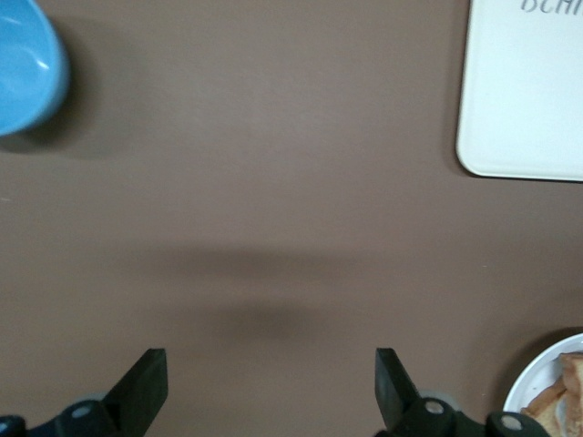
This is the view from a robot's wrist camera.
From where this photo was taken, how far away is point (93, 42)? Answer: 0.345 m.
Can you measure point (405, 167) to point (455, 54)? Answer: 0.134 m.
Determine the distance from point (484, 143) to point (326, 408). Answer: 0.356 m.
